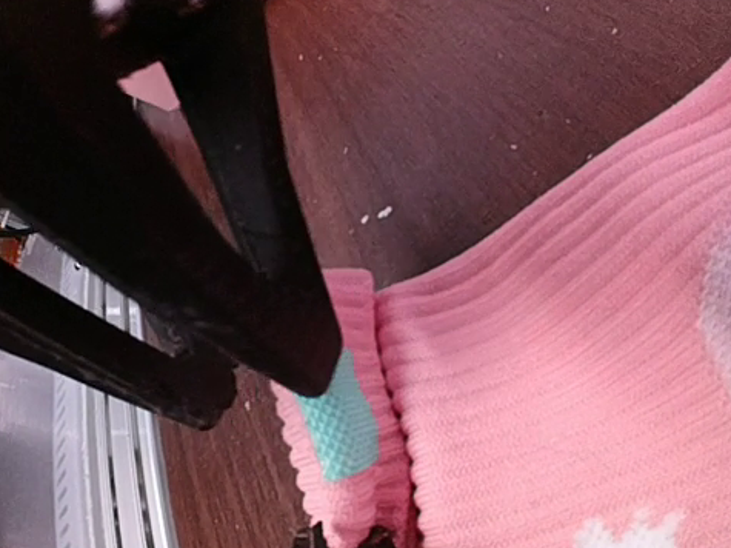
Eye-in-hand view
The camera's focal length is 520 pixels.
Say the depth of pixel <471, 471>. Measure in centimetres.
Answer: Roughly 8.3 centimetres from the viewpoint.
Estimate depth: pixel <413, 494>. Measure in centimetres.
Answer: Its depth is about 8.9 centimetres.
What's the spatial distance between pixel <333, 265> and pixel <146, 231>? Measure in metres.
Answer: Around 0.091 metres.
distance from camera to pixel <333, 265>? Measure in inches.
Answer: Roughly 5.6 inches from the viewpoint.
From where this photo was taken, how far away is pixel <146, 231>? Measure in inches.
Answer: Pixel <146, 231> sits about 2.0 inches away.
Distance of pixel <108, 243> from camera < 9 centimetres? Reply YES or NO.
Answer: YES
